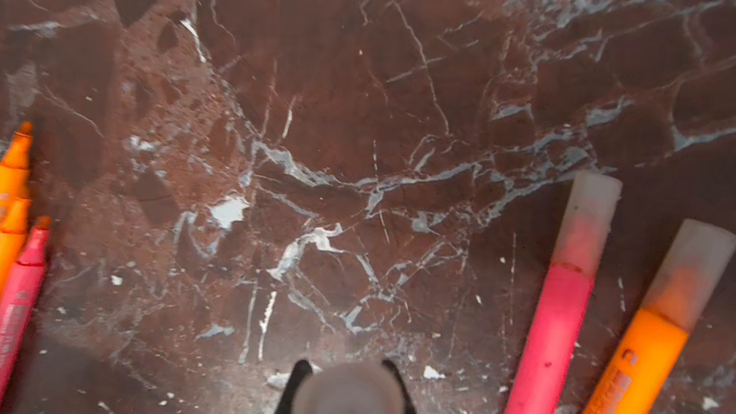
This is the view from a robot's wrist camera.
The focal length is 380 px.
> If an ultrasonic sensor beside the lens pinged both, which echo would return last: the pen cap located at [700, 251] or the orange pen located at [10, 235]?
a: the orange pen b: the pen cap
a
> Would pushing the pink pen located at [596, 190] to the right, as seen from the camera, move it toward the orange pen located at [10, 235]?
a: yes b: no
b
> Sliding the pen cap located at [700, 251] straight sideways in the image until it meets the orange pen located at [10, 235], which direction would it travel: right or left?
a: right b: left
b
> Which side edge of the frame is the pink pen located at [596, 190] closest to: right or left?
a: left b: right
b
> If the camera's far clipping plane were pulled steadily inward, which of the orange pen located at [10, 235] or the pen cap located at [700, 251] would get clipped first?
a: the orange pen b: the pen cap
a
